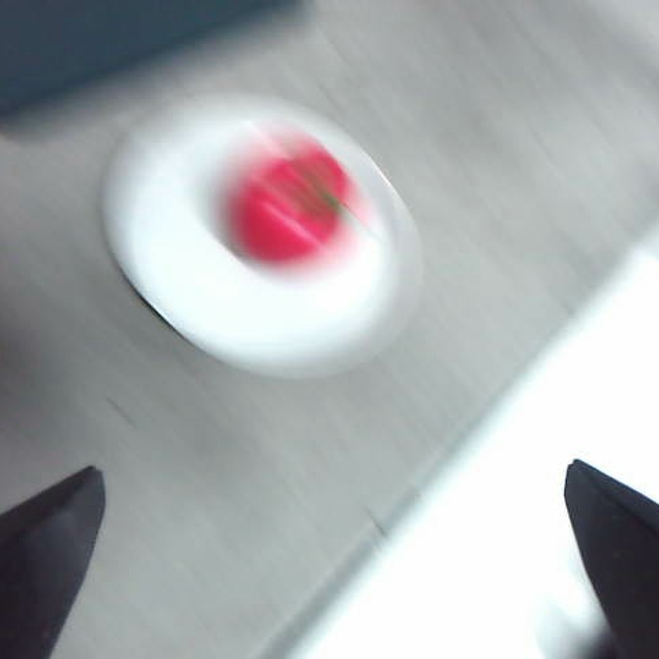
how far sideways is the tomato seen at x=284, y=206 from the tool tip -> Estimate: 1.3 inches left.
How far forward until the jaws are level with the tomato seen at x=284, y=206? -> Still 10.4 inches.
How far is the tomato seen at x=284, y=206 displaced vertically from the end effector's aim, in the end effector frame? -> 0.4 inches up in the tool frame.
